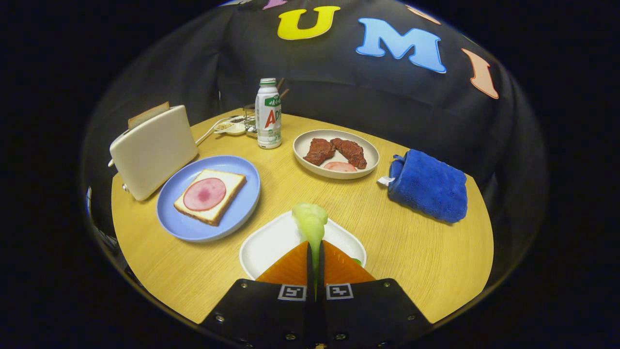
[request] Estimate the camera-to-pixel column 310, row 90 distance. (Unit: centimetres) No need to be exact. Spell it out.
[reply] Fifty-six centimetres
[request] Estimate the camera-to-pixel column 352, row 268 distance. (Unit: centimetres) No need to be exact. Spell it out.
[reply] Nine centimetres
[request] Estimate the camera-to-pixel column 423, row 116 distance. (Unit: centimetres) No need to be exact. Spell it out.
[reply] Forty-two centimetres
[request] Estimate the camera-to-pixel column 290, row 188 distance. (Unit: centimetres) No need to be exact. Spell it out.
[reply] Twenty-eight centimetres
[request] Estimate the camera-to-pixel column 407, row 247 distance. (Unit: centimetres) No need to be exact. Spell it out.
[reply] Eighteen centimetres
